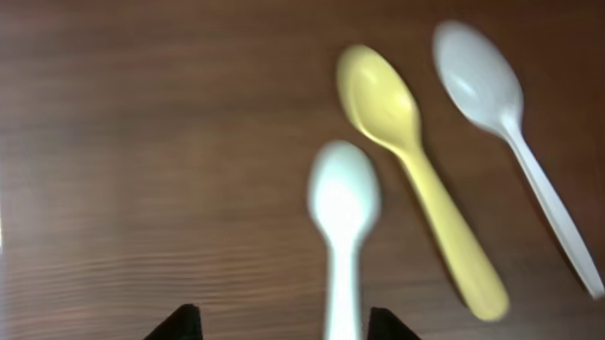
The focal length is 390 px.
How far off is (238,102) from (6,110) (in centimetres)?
12.5

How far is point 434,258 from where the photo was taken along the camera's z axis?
8.47 inches

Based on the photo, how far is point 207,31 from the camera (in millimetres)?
209

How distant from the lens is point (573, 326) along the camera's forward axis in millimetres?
220

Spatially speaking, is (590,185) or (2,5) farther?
(590,185)

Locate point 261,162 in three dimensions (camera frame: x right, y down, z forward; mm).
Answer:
(-22, -4, 209)

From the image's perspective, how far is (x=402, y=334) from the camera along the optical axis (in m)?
0.076

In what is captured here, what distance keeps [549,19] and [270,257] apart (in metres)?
0.203

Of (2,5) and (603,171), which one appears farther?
(603,171)

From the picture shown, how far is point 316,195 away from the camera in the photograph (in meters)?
0.211

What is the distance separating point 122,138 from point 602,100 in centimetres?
26.6

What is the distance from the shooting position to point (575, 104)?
22.2 cm

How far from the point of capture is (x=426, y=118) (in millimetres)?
216

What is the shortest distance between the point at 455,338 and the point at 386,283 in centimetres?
5.0

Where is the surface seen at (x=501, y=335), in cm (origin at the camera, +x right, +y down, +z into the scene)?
(11.1, 9.3, 21.7)

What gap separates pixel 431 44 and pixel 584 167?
110 millimetres

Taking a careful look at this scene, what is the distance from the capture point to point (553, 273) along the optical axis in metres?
0.220

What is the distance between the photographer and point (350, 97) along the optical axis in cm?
21.3

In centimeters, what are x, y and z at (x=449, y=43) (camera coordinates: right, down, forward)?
(8.0, -6.9, 21.8)

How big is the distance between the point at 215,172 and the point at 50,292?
0.111 metres
